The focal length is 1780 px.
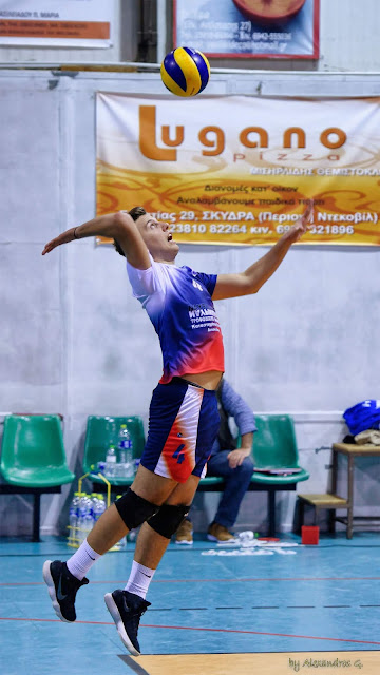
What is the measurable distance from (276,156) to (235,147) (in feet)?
1.35

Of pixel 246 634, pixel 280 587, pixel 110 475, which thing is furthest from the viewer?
pixel 110 475

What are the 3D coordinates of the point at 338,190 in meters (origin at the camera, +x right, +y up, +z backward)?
(1.46, 1.45, -17.51)

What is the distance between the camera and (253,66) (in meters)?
17.6

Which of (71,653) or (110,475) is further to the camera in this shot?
(110,475)

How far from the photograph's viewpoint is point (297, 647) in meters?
10.1

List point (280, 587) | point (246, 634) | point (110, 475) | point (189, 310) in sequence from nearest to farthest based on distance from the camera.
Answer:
point (189, 310) → point (246, 634) → point (280, 587) → point (110, 475)

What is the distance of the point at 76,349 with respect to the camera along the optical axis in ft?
56.2

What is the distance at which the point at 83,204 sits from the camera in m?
17.1

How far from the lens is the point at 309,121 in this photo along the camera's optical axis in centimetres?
1742

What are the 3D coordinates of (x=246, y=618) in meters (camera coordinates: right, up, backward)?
(0.36, -1.80, -11.39)

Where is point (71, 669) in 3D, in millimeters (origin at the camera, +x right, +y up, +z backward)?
(-628, -1756, -9427)

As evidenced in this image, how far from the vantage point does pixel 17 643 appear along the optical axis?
1034 cm

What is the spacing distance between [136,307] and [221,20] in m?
2.91

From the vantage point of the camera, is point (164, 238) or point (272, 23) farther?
point (272, 23)

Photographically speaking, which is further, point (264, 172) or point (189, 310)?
point (264, 172)

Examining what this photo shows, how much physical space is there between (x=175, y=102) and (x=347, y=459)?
3817mm

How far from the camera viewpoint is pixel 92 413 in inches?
675

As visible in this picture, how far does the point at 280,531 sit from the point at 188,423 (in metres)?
8.77

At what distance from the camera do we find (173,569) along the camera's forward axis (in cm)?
1420

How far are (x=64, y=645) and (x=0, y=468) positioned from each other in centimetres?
584

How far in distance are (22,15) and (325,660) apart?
30.6 ft

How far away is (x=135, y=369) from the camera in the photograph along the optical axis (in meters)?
17.2
